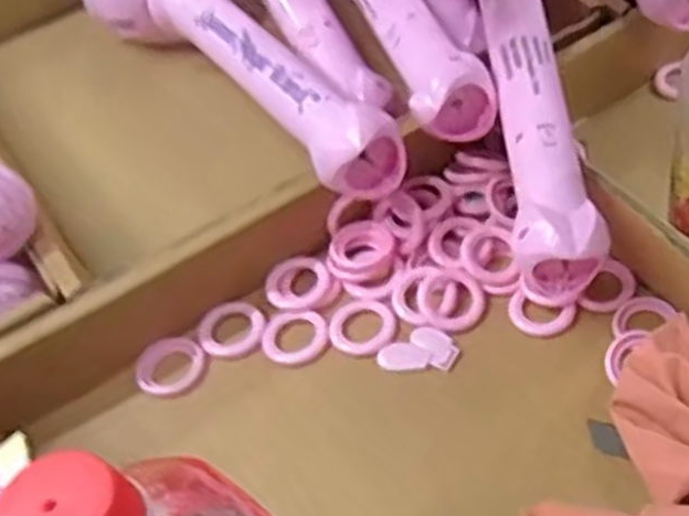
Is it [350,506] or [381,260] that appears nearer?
[350,506]

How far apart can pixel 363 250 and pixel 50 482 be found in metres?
0.327

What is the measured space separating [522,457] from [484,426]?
0.028m

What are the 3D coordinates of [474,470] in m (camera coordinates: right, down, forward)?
(0.066, 0.109, 0.440)

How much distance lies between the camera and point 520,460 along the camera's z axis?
438mm

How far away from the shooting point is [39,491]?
0.224 metres

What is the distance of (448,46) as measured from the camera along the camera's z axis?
0.521 m

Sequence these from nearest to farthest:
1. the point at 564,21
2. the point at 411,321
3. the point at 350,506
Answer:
1. the point at 350,506
2. the point at 411,321
3. the point at 564,21

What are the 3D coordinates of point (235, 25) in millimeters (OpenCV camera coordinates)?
(-62, -143, 591)

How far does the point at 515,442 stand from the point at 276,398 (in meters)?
0.134

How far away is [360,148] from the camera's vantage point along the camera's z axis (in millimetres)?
483

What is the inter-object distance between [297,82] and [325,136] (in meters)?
0.048

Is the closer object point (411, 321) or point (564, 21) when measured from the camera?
point (411, 321)

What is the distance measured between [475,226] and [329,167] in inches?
3.73

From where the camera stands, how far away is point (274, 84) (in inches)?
21.31

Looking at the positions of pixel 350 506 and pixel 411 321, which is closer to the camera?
pixel 350 506

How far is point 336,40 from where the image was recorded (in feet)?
1.991

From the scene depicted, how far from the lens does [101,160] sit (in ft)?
2.157

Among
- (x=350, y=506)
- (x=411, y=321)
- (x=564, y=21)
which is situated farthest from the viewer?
(x=564, y=21)

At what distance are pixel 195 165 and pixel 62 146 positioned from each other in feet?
0.343

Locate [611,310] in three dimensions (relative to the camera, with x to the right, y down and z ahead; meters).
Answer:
(0.149, 0.029, 0.476)

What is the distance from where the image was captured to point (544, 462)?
0.433 metres

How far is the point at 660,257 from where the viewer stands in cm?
45.2
